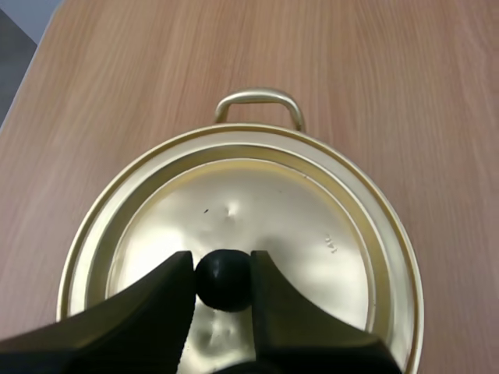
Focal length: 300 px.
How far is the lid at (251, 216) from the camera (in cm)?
14.6
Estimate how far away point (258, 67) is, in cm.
28.8
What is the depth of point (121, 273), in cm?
15.4
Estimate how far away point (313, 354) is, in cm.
4.6
